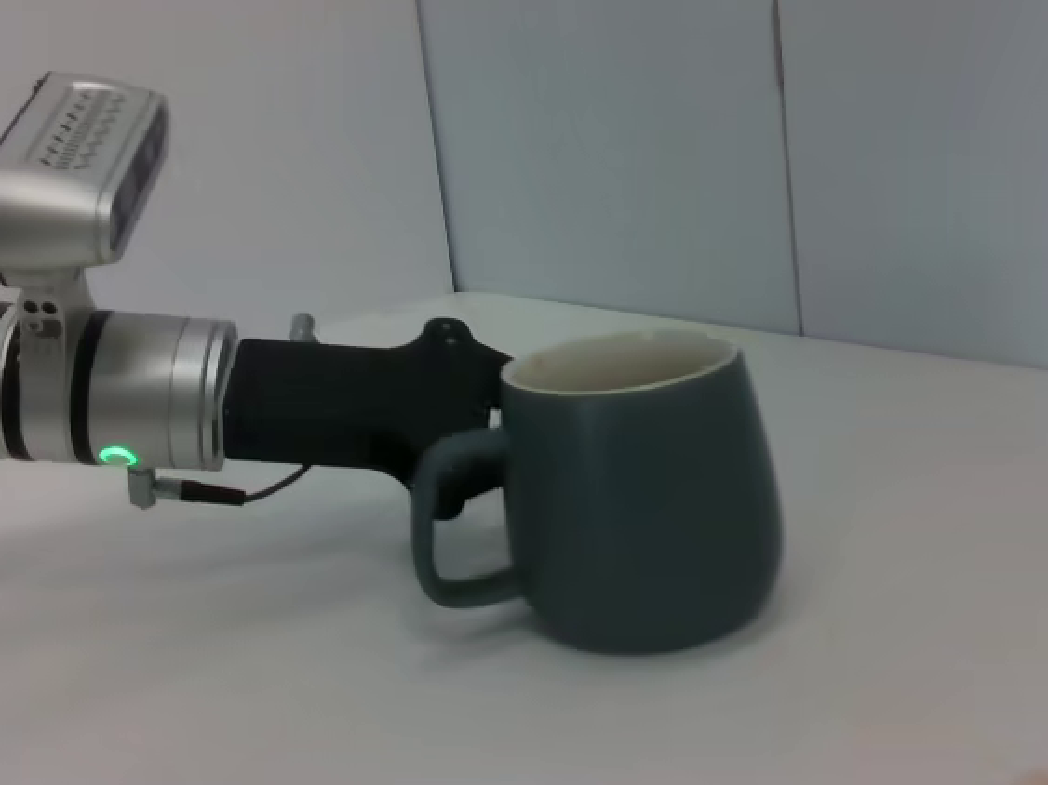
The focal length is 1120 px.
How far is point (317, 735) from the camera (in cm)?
33.7
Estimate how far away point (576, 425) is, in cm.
35.4
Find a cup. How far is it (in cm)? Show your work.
Position in the image: (639, 488)
Endpoints: (412, 492), (777, 492)
Span in pixels = 777 − 412 = 365 px
Real span ≈ 12.2 cm
Distance = focal length × real span ÷ span in pixels = 1120 × 12.2 ÷ 365 = 37.4 cm
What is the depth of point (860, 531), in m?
0.43
